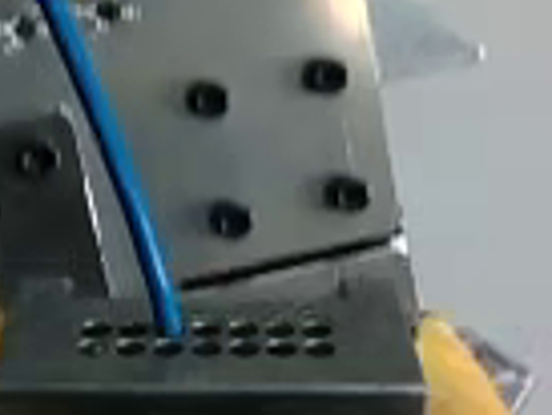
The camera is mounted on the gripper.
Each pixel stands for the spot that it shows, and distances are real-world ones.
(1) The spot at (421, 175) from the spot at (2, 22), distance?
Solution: About 11.6 cm
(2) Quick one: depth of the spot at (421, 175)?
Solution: About 32.2 cm
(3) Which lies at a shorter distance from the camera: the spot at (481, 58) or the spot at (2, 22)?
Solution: The spot at (2, 22)
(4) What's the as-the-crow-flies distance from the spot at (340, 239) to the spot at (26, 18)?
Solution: About 9.3 cm
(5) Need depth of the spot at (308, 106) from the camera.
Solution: About 29.3 cm
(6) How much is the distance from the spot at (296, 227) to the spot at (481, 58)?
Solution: About 6.8 cm
